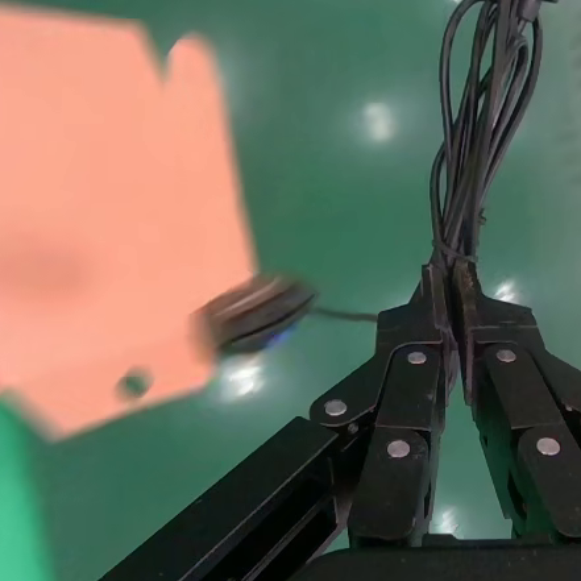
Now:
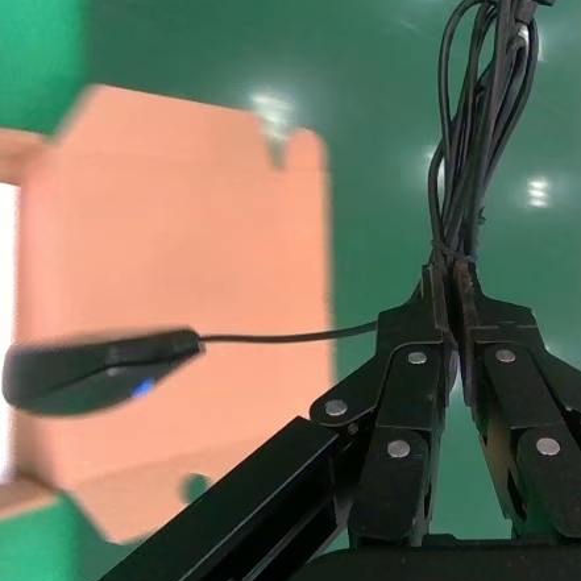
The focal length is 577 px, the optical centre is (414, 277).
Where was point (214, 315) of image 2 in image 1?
[129, 228]
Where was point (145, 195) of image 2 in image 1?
[37, 113]
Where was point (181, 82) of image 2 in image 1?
[62, 7]
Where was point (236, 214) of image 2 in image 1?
[138, 129]
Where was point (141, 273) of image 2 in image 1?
[45, 188]
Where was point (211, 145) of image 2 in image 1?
[101, 63]
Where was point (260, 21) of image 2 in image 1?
out of view
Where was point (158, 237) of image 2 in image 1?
[58, 154]
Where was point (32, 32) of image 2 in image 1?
out of view
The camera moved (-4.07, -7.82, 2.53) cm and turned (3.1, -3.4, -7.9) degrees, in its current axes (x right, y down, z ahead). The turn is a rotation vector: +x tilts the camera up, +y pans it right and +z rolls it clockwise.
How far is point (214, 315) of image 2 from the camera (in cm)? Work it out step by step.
In image 1: (129, 228)
Lens distortion: small
Corrected for the turn = (129, 228) rotated by (-3.1, 3.4, 7.9) degrees = (179, 225)
Shift in y = 225 - 315 = -90 px
Pixels from centre = 225 - 277 = -52 px
Depth = (focal length · move down - pixels from centre · move ahead) / shift = (577 · (-7.82) - (-52) · 2.53) / (-90) = (-4512.14 - (-131.56)) / (-90) = -4380.58 / (-90) = 48.7 cm
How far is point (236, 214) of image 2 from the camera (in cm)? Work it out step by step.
In image 1: (138, 129)
Lens distortion: small
Corrected for the turn = (138, 129) rotated by (-3.1, 3.4, 7.9) degrees = (202, 132)
Shift in y = 132 - 214 = -82 px
Pixels from centre = 132 - 277 = -145 px
Depth = (focal length · move down - pixels from centre · move ahead) / shift = (577 · (-7.82) - (-145) · 2.53) / (-82) = (-4512.14 - (-366.85)) / (-82) = -4145.29 / (-82) = 50.6 cm
